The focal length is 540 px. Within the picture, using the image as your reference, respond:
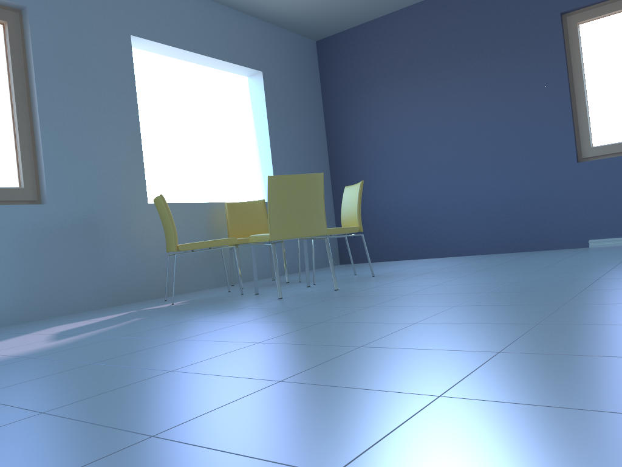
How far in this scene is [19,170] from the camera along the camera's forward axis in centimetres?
338

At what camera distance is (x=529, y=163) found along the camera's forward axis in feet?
15.5

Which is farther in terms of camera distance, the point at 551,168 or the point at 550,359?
the point at 551,168

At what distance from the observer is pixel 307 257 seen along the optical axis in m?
3.58

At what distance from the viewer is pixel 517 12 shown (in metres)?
4.71

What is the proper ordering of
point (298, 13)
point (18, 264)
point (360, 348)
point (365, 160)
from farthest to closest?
point (365, 160), point (298, 13), point (18, 264), point (360, 348)

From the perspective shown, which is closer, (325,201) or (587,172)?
(587,172)

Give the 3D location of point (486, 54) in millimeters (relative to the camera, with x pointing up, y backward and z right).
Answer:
(1626, -4895, 1592)

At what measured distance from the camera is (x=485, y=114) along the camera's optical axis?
4929mm

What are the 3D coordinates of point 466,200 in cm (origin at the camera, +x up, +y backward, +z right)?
(31, -508, 146)

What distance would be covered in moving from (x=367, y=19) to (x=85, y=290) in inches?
152

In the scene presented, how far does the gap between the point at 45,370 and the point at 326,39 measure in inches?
199

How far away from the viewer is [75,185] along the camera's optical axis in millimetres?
3565

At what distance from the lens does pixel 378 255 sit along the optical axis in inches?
223

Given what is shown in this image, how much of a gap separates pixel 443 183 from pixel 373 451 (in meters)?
4.65

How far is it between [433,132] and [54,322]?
12.2 feet

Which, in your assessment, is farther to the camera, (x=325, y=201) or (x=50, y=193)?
(x=325, y=201)

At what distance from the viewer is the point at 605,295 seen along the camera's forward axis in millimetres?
1943

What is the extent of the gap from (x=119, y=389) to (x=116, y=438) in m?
0.38

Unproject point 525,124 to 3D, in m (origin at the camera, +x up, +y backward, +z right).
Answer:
(0.95, -4.73, 1.88)

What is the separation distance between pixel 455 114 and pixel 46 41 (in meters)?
3.48

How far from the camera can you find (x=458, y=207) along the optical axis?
5130 mm

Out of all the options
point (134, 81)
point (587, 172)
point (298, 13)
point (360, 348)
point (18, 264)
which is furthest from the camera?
point (298, 13)
